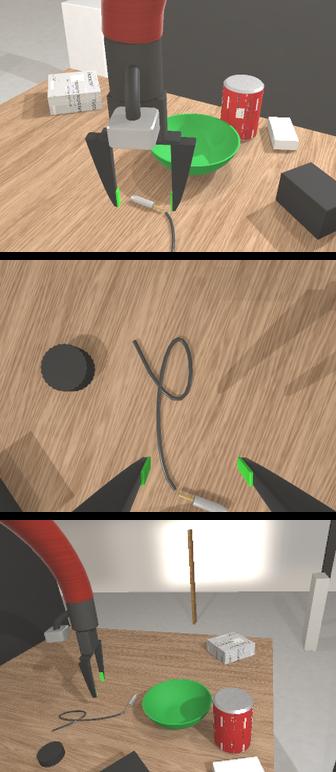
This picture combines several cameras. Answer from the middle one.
How far is the plug at 206,504 from me, looking through this camera? Tell me briefly.
Answer: The plug at 206,504 sits about 191 millimeters away.
Can you tell how far the point at 159,270 is from the camera? Tell me briefly.
Answer: It's about 215 millimeters away.
Compute the norm of the vector from the plug at 206,504 to the cap at 67,368. Tell me briefly.
Answer: About 209 millimeters, straight-line.
The point at 254,318 closer than 90 millimeters to the lens? (yes/no)
Answer: no
What distance separates the cap at 67,368 from the camera? Tell me briefly.
Answer: 205 millimeters, roughly.
Let me know the depth of the point at 183,484. Tell me briefly.
Answer: The point at 183,484 sits about 204 millimeters away.
I want to know how far the point at 37,384 is from the camera. Tell me briefly.
Answer: 227 millimeters or so.
